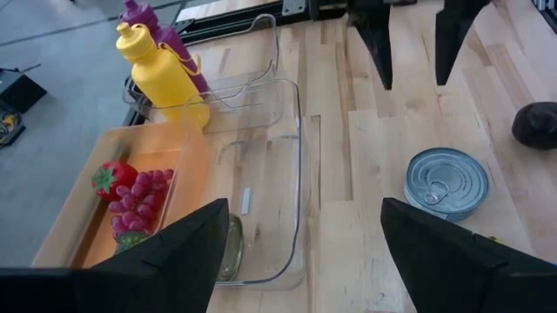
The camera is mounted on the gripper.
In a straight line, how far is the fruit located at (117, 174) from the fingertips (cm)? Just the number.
41.1

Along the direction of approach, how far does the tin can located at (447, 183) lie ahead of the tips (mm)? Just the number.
197

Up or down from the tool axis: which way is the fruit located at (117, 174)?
down

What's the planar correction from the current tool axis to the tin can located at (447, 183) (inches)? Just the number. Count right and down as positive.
7.1, 3.2

